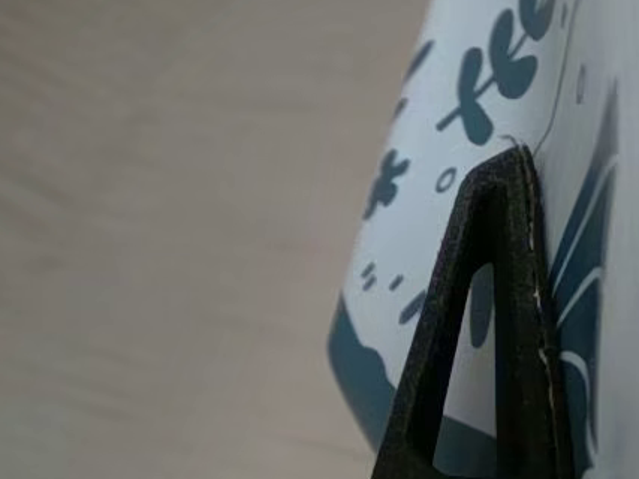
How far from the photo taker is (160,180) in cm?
29.0

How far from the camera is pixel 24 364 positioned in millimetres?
272

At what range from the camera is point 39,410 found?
26.4cm

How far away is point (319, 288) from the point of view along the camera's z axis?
258mm

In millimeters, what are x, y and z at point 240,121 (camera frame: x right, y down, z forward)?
(-22, -34, 292)

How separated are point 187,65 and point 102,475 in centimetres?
12.6

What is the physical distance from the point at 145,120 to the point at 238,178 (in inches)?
1.55

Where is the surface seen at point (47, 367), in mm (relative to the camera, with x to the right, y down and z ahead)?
(-70, 34, 270)

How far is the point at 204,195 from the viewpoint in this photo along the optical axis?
28.3 centimetres

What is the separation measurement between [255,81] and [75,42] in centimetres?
6.7

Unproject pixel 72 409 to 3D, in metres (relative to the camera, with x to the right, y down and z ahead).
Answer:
(-0.062, 0.043, 0.262)

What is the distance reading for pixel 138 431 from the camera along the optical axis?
253 millimetres

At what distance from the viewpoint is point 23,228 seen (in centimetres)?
29.5

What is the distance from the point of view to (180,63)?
309mm

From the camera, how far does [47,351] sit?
273 mm
